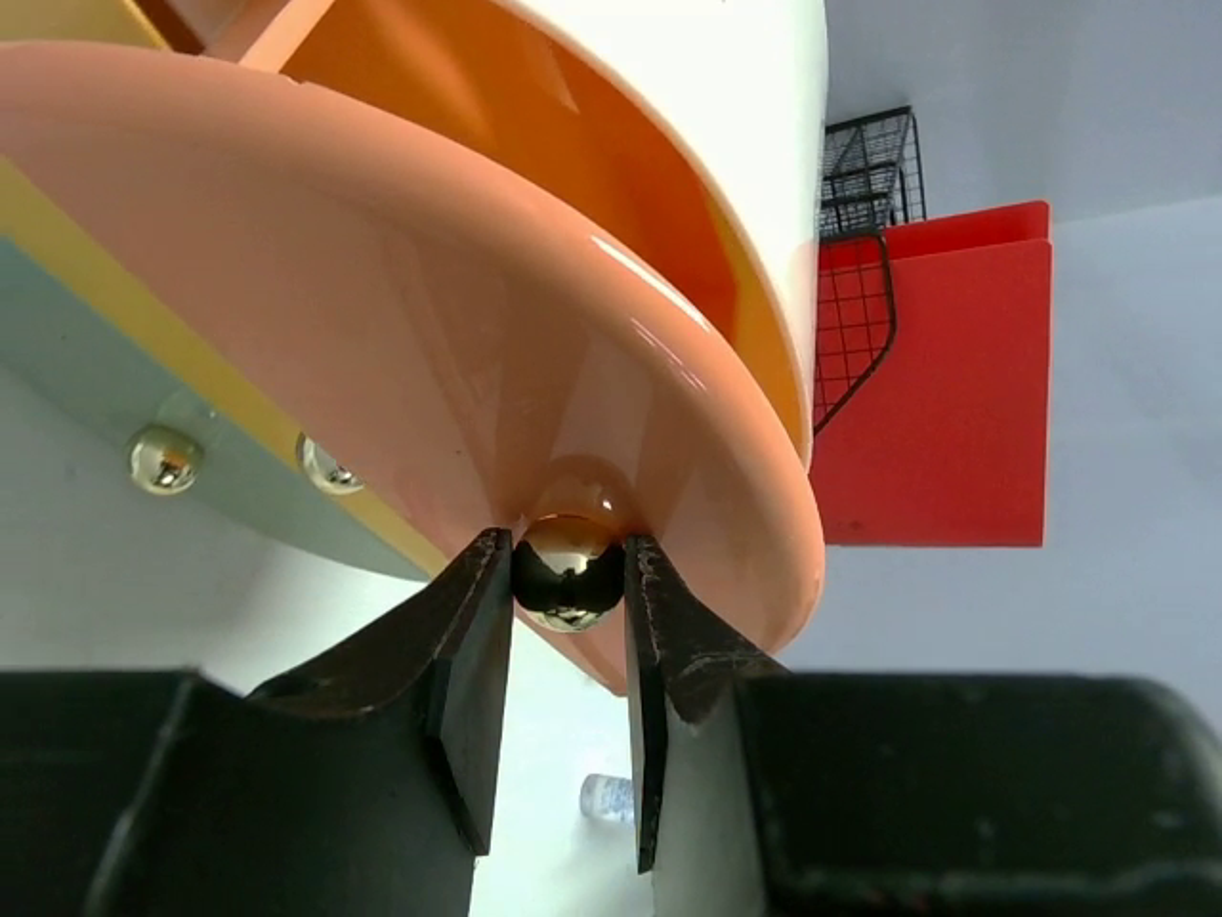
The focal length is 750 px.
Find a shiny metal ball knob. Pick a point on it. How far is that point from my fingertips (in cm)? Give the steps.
Where the fingertips would meet: at (569, 550), depth ≈ 14.9 cm
Shiny metal ball knob: at (566, 572), depth ≈ 13.1 cm
Ahead = object depth − fingertip depth = 13.1 − 14.9 = -1.8 cm
Right of the fingertips ≈ 0.0 cm
Down from the fingertips ≈ 0.2 cm
Total distance = √(ahead² + right² + down²) = √((-1.8)² + 0.0² + 0.2²) = 1.8 cm
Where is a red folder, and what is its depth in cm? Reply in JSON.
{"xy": [930, 459], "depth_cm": 45.1}
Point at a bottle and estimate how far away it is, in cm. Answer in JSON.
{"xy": [604, 793], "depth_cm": 57.0}
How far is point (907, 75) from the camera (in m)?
0.614
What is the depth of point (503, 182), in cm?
9.1
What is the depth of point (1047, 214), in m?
0.340
